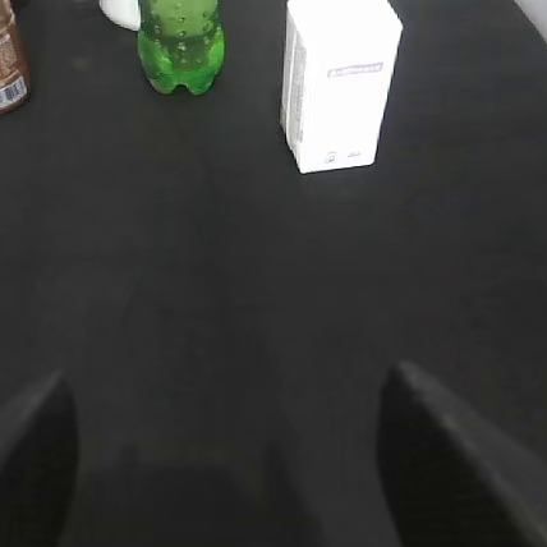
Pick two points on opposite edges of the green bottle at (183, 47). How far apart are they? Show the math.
Real size: about 5.6 cm
Edge pixels: (137, 47), (224, 47)
Apparent size = 224 - 137 = 87 px
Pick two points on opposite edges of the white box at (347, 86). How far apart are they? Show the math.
Real size: about 6.2 cm
Edge pixels: (282, 82), (389, 89)
Apparent size = sqrt((389 - 282)^2 + (89 - 82)^2) = 107 px
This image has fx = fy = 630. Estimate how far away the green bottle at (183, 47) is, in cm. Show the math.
Depth = focal length * real size / apparent size = 630 * 5.6 / 87 = 40.6 cm
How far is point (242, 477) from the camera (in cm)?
26.3
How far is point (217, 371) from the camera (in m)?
0.293
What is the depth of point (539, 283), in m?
0.320
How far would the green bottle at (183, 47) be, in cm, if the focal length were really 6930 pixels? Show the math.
Depth = focal length * real size / apparent size = 6930 * 5.6 / 87 = 446.1 cm
